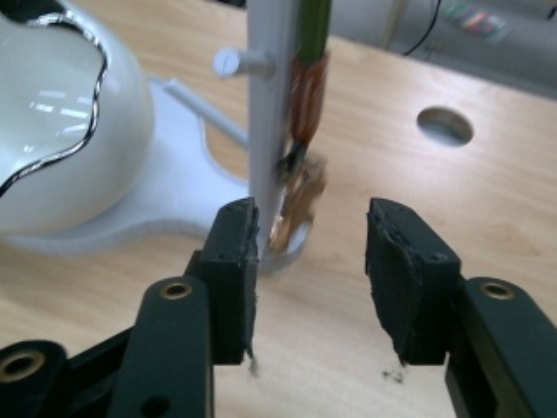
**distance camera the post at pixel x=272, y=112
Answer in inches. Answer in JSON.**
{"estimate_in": 6.4}

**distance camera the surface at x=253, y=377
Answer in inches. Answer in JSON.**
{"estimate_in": 8.1}

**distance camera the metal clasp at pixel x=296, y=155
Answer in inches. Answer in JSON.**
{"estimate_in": 7.1}

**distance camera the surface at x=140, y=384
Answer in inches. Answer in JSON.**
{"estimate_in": 2.0}

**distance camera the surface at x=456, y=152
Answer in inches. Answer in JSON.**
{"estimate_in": 12.3}

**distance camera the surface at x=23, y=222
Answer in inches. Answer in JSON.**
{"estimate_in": 7.4}

